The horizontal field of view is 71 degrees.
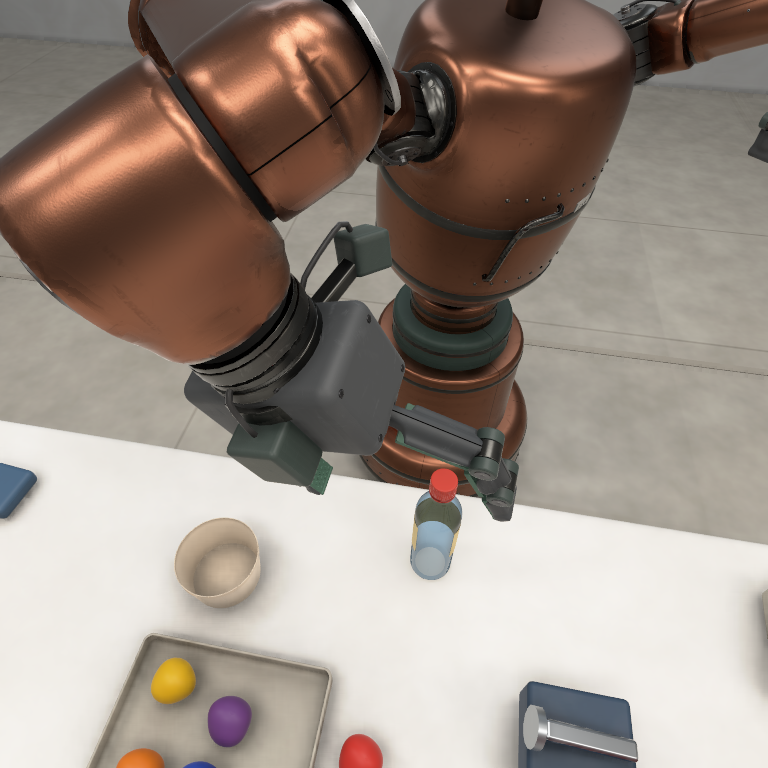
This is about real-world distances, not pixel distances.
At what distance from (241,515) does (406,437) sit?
0.516 metres

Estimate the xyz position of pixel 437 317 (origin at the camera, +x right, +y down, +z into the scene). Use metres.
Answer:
(0.122, -0.152, 1.230)

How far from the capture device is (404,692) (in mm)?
598

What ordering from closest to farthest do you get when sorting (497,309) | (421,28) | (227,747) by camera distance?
(227,747), (421,28), (497,309)

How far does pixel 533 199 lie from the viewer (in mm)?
858

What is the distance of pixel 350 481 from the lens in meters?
0.774

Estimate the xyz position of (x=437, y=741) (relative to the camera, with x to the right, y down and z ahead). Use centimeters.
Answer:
(5.6, 37.7, 56.8)

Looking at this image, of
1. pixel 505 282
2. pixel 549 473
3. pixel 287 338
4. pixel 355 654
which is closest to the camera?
pixel 287 338

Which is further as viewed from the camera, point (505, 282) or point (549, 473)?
point (549, 473)

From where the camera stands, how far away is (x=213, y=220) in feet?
0.582

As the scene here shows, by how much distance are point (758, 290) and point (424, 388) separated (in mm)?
1773

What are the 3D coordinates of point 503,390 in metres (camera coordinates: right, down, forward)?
(0.302, 0.016, 1.361)

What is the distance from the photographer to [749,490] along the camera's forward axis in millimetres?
1611

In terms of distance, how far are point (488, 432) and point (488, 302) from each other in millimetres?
831

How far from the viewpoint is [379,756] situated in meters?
0.532

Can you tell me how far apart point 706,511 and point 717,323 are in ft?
2.890

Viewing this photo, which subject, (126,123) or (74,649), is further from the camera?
(74,649)

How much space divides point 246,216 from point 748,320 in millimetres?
2430

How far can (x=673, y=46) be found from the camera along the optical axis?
0.856 meters

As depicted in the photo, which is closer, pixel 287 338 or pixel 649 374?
pixel 287 338

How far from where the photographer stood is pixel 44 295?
2173mm

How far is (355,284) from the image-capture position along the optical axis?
223.4cm

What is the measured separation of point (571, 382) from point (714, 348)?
23.50 inches
